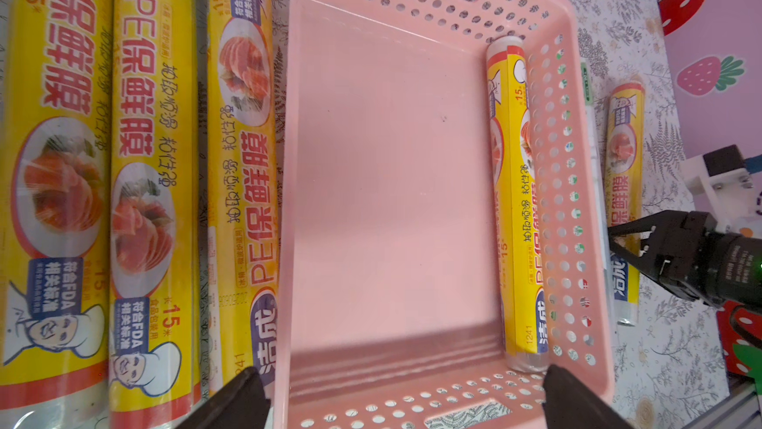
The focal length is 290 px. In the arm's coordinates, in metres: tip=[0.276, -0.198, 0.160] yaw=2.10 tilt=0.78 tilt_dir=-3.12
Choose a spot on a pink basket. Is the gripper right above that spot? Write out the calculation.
Pink basket: pixel (406, 388)
Going straight down, the gripper lands at: (328, 317)
Error right in the image ~ 0.063 m
Error up in the image ~ -0.054 m
Image right, in the arm's axes = (cos(yaw), sin(yaw)) = (cos(2.10), sin(2.10)) = (-0.505, 0.863)
Image up, in the arm's axes = (-sin(yaw), cos(yaw)) = (-0.863, -0.505)
Move = error right * image right + error up * image up = 0.063 * (-0.505, 0.863) + (-0.054) * (-0.863, -0.505) = (0.015, 0.082) m
New position = tip + move = (0.276, -0.198) + (0.015, 0.082) = (0.291, -0.116) m
Length of the move = sqrt(0.015**2 + 0.082**2) = 0.083 m
Lined up (within 0.02 m)? 0.083 >= 0.02, so no
